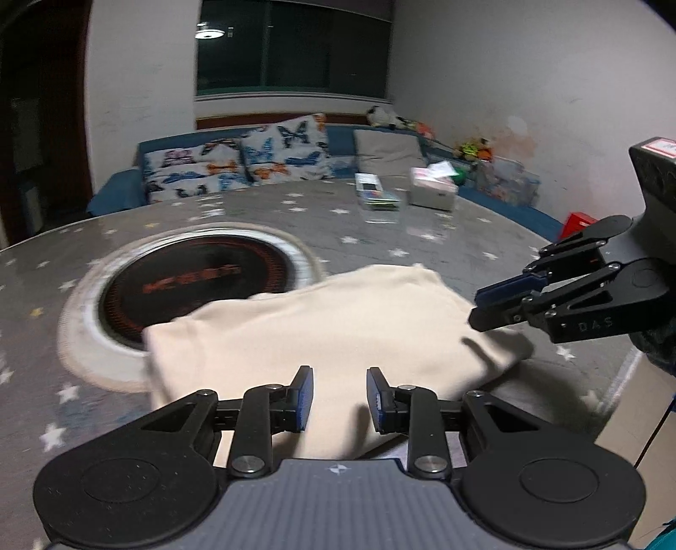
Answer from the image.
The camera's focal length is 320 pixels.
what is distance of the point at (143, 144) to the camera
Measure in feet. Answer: 5.1
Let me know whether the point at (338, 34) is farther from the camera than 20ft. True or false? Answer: false
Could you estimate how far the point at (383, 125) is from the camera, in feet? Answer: 7.7
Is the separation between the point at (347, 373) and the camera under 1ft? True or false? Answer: true
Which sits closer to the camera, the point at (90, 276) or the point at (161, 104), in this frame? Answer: point at (90, 276)
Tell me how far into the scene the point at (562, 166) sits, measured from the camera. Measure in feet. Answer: 5.3
